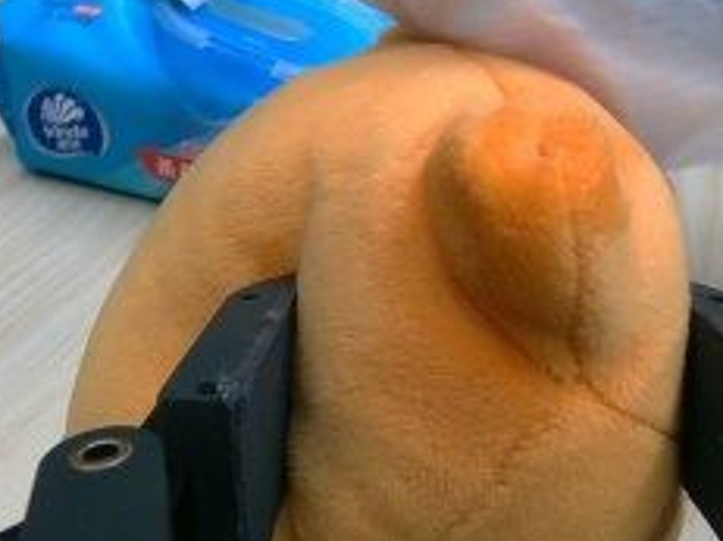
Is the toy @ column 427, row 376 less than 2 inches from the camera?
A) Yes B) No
B) No
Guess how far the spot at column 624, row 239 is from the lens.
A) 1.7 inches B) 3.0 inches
B) 3.0 inches
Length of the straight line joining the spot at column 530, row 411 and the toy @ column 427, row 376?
0.5 inches
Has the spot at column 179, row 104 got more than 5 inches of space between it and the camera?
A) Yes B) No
A) Yes
